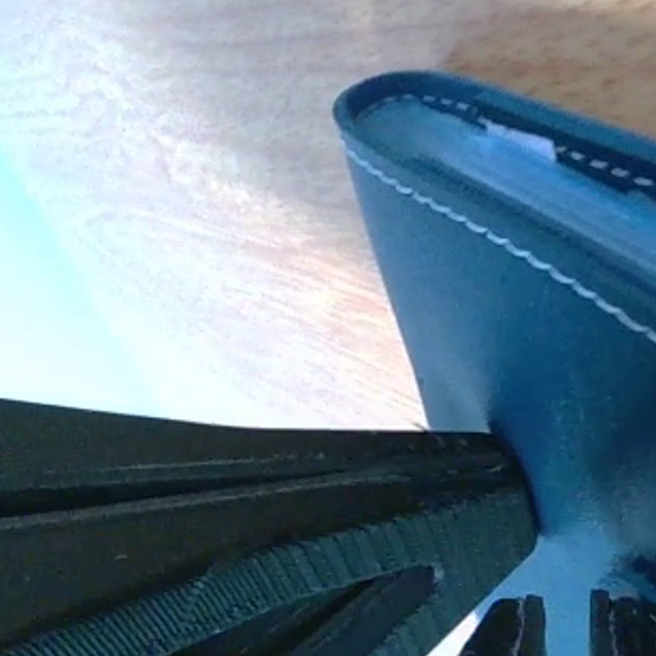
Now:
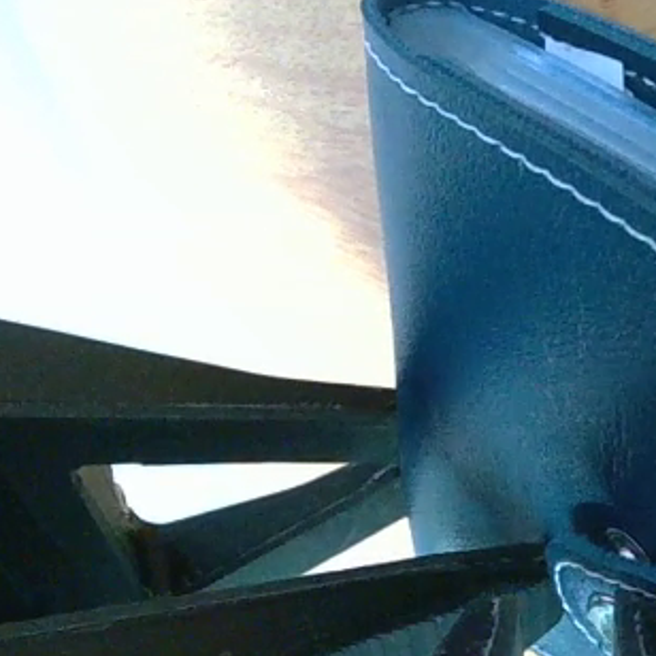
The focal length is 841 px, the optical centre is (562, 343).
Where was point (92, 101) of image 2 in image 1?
[56, 174]
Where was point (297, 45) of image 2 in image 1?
[271, 124]
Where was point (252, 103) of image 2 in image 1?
[228, 178]
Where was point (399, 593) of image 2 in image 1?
moved
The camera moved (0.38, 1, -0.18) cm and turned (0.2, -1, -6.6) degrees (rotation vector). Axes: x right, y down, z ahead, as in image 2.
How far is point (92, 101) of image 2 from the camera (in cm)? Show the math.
Match in image 1: (56, 174)
Lens distortion: too large to triangulate
Estimated depth ≈ 36.3 cm
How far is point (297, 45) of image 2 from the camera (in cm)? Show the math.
Match in image 1: (271, 124)
Lens distortion: small
With the camera's turn undone = (271, 124) rotated by (-0.2, 1, 6.6) degrees = (314, 97)
Parallax in y = 97 - 45 = 52 px
Pixels from centre = 97 - 343 = -246 px
Depth = (focal length × move down - pixels from centre × move ahead) / parallax = (841 × 1 - (-246) × (-0.18)) / 52 = (841 - 44.28) / 52 = 796.72 / 52 = 15.3 cm
